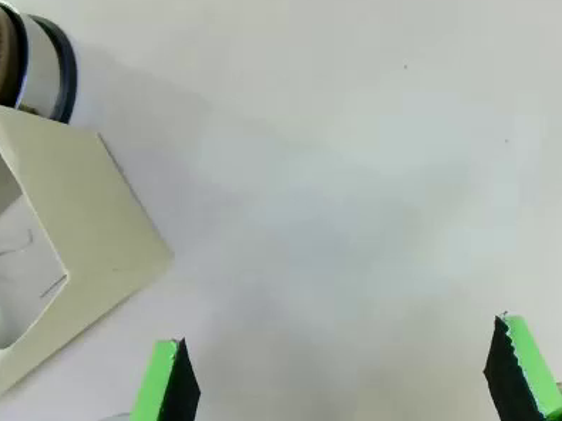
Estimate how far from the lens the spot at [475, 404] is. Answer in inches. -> approximately 8.6 inches
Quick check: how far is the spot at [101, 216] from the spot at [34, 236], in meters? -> approximately 0.089 meters
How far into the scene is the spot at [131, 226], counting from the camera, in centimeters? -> approximately 23.4 centimeters
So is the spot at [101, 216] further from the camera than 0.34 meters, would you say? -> nope
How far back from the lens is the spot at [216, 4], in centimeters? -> approximately 25.9 centimeters
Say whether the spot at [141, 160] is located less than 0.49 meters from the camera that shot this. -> yep
